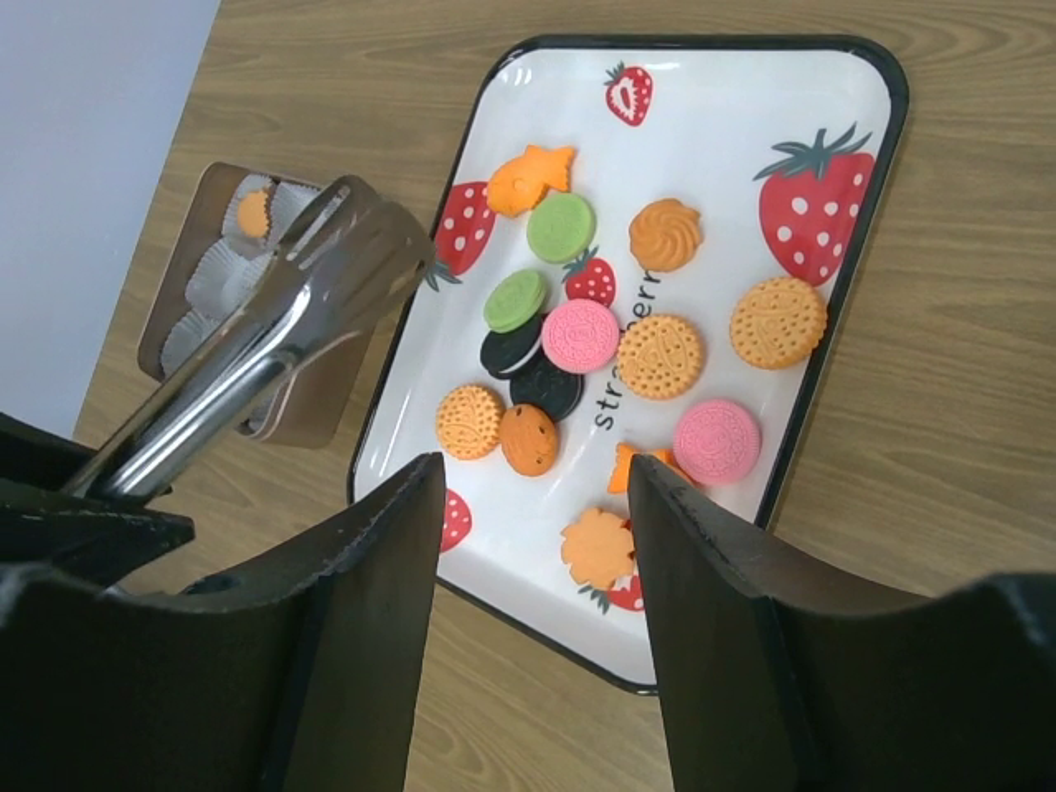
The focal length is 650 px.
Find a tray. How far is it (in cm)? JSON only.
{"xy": [731, 98], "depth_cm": 36.2}
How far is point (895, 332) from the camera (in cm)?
30.8
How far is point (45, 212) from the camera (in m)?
0.61
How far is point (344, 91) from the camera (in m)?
0.53
